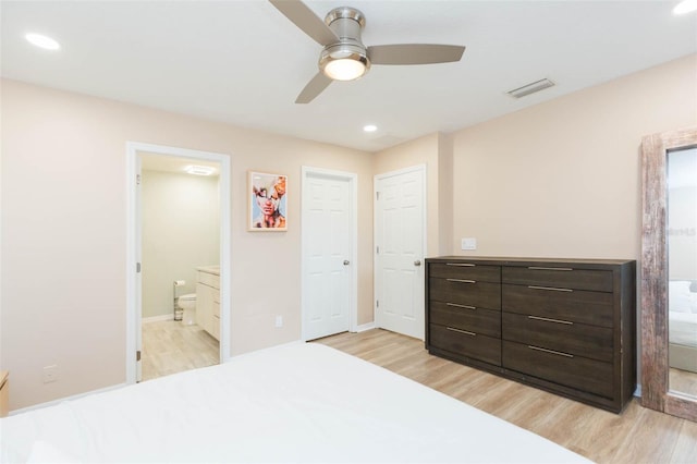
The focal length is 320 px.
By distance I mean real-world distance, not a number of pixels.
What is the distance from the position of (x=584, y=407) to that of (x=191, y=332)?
4.57m

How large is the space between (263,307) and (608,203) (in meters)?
3.44

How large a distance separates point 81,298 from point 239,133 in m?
2.11

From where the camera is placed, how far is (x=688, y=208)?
2221 millimetres

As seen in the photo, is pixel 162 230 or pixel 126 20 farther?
pixel 162 230

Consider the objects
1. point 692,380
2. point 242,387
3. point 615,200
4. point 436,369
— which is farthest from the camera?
point 436,369

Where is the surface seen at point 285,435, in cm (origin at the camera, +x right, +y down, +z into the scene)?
(-21, 67, 104)

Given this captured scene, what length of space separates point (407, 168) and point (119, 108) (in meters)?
3.10

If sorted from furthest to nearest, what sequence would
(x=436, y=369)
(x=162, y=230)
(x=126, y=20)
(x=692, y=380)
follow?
(x=162, y=230) → (x=436, y=369) → (x=692, y=380) → (x=126, y=20)

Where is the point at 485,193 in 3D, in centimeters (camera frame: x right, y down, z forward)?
(152, -43, 353)

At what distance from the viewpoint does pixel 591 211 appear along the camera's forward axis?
2721 mm

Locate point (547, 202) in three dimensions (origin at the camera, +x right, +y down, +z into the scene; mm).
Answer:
(1886, -284, 3010)

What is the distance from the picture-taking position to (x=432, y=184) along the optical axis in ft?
12.5

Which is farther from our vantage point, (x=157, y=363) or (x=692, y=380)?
(x=157, y=363)

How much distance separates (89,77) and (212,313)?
105 inches

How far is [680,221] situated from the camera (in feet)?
7.38

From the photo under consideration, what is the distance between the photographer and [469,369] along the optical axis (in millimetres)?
3055

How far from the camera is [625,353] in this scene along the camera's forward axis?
227cm

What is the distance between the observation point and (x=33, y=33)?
190cm

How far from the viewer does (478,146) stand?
141 inches

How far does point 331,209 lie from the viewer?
425cm

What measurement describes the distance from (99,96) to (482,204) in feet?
12.5

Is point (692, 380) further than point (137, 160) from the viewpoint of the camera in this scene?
No
